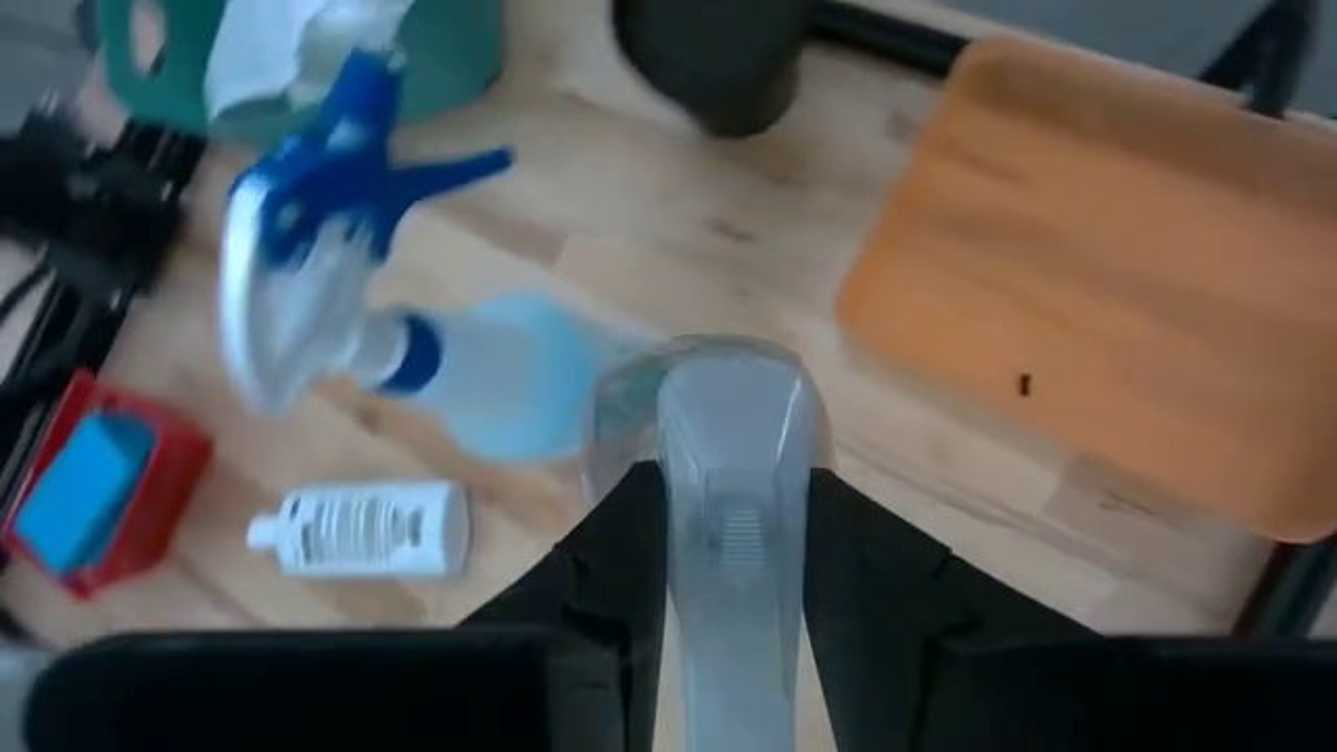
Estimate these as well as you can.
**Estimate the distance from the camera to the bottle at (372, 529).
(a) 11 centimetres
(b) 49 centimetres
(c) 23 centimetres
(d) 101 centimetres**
(b) 49 centimetres

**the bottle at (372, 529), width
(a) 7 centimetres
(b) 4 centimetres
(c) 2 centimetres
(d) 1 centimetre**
(a) 7 centimetres

